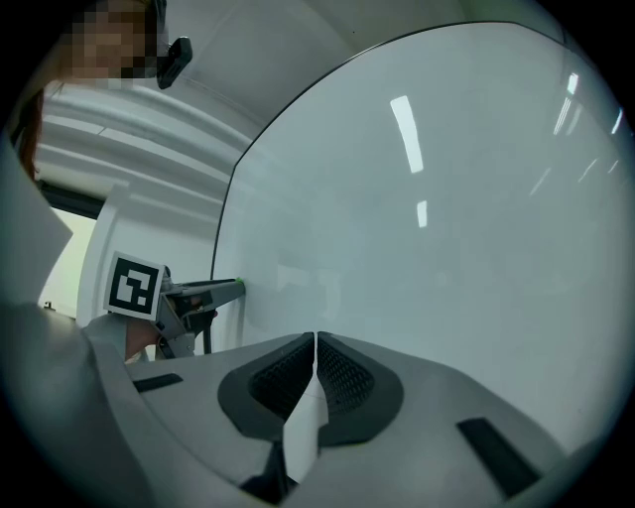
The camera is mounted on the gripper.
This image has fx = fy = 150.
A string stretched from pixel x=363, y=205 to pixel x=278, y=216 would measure 131 mm.
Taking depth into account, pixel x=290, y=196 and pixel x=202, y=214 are 1113 mm apart.
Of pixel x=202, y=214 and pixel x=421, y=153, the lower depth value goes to pixel x=421, y=153.
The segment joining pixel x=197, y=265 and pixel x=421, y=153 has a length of 1158 mm.
